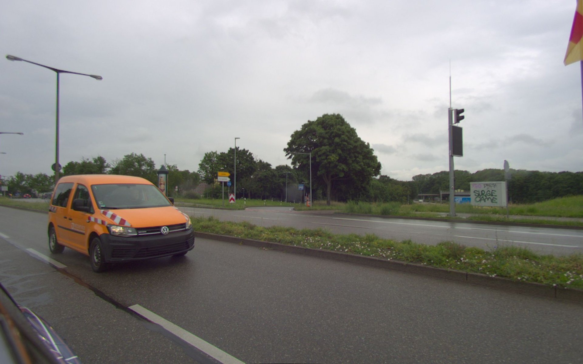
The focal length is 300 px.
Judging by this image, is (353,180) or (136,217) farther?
(353,180)

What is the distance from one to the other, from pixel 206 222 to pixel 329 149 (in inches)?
1103

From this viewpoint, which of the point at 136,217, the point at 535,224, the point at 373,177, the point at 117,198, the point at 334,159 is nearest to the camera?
the point at 136,217

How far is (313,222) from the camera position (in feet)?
47.9

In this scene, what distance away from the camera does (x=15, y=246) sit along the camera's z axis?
7.91 m

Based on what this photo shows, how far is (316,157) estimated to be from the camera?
122 ft

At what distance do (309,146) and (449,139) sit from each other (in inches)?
1149

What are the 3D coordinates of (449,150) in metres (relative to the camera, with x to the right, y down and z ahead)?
(9.16, -1.69, 17.07)

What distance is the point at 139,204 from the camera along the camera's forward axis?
7.50 metres

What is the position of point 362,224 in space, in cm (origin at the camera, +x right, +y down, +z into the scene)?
(346, 192, 1391)

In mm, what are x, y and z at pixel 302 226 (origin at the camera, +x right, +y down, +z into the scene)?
(624, 1806, 12376)

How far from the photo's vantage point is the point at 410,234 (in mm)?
9862

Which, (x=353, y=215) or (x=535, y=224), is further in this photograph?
(x=353, y=215)

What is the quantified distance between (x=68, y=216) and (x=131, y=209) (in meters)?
1.22

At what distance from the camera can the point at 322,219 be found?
663 inches

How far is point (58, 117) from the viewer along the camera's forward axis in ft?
72.3

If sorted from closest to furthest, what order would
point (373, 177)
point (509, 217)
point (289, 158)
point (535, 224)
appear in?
point (535, 224), point (509, 217), point (373, 177), point (289, 158)

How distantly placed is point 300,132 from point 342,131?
5541 mm

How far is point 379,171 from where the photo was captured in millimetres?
39820

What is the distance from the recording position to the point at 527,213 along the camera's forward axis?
17.9 m

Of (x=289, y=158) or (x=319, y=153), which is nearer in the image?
(x=319, y=153)

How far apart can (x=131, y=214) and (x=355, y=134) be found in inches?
1409

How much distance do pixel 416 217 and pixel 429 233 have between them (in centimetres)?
855
